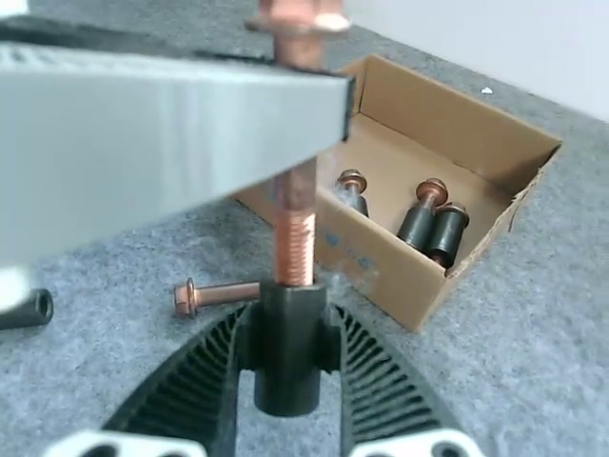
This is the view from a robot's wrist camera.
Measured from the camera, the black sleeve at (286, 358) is 111 millimeters away.
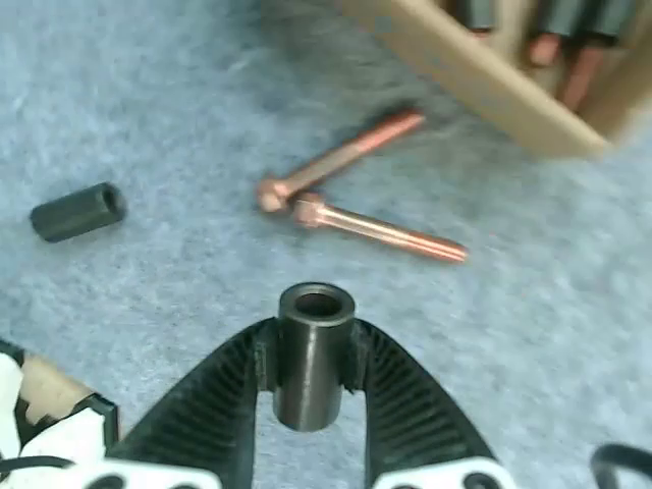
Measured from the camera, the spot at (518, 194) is 194 millimeters away.
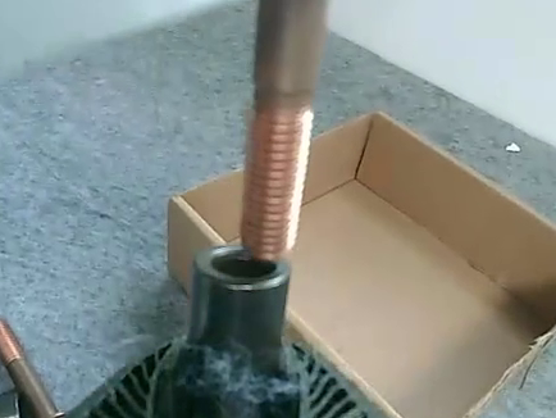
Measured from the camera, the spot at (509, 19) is 430 millimeters away.
